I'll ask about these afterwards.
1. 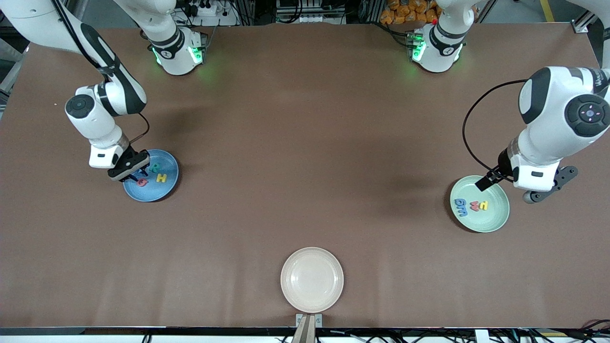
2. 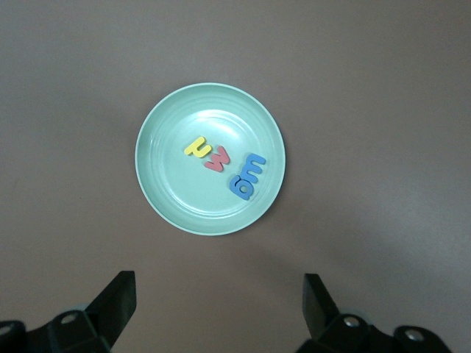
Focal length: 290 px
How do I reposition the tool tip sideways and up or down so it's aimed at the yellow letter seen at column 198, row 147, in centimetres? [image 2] 4.4 cm to the left and 8.6 cm up
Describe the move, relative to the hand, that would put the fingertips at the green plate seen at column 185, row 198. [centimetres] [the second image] 6.4 cm to the left, 1.4 cm up and 23.8 cm forward
